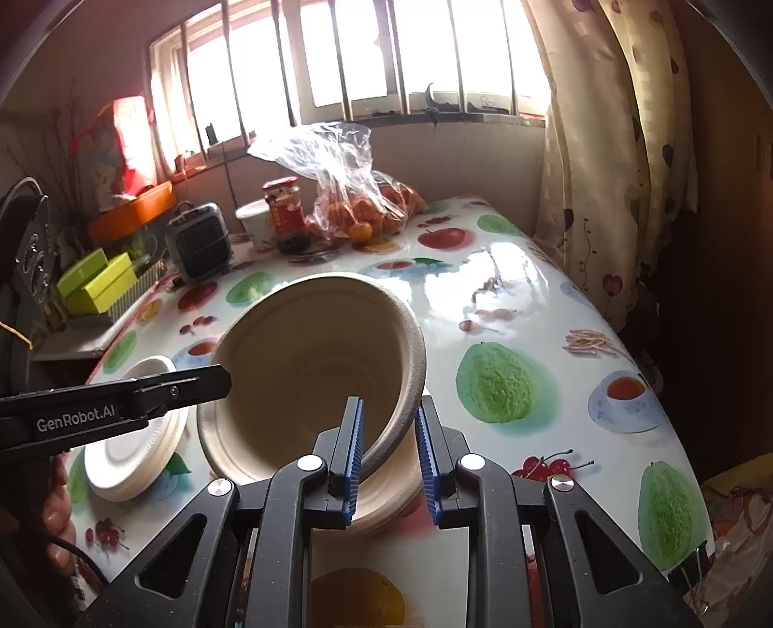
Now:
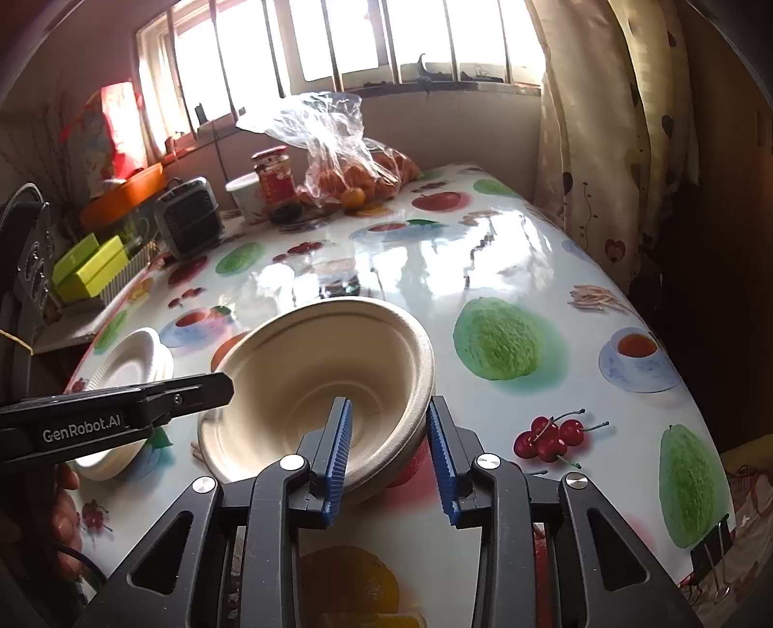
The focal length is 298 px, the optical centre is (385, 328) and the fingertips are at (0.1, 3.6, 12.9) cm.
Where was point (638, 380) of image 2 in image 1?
[625, 422]
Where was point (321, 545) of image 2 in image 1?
[332, 567]
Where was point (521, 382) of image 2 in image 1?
[516, 425]
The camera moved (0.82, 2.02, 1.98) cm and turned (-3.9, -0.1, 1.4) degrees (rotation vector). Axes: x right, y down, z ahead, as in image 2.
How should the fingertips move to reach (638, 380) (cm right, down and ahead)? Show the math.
In image 1: (625, 422)
Lens distortion: large, but it mostly cancels out here
With the camera's turn undone = (625, 422) rotated by (3.9, 0.1, -1.4) degrees = (623, 395)
Shift in x = 623 - 638 = -15 px
Pixels from centre = 623 - 385 = 238 px
Depth = (focal length * move right - pixels from centre * move ahead) / shift = (298 * 0.82 - 238 * 1.98) / (-15) = (244.36 - 471.24) / (-15) = -226.88 / (-15) = 15.1 cm
Right of the camera ≈ 17.8 cm
Down from the camera ≈ 3.7 cm
Offset = (right, down, depth) - fingertips = (17.8, 3.7, 15.1) - (0.1, 3.6, 12.9) = (17.7, 0.1, 2.2) cm
Between the fingers? no
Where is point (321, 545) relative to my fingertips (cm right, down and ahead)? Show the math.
In image 1: (332, 567)
Lens distortion: too large to triangulate
Depth by eye ≈ 12.9 cm
Right of the camera ≈ -3.6 cm
Down from the camera ≈ 11.9 cm
Offset = (right, down, depth) - fingertips = (-3.6, 11.9, 12.9) - (0.1, 3.6, 12.9) = (-3.7, 8.3, 0.0) cm
Between the fingers? no
